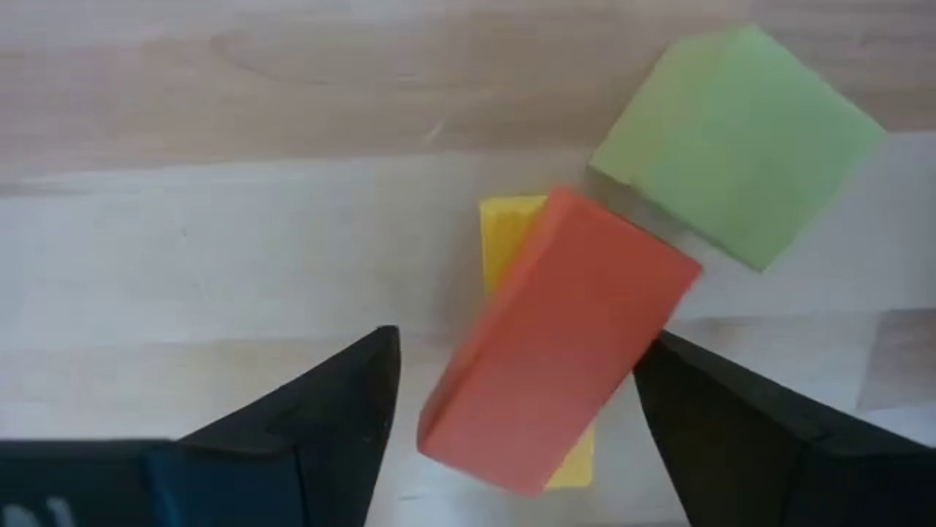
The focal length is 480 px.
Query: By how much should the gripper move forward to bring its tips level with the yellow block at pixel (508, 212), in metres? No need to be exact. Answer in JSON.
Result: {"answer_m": 0.01}
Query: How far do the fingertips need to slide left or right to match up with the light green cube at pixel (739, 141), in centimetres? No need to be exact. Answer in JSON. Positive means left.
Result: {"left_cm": -4}
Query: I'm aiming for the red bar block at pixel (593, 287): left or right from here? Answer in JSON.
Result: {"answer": "right"}
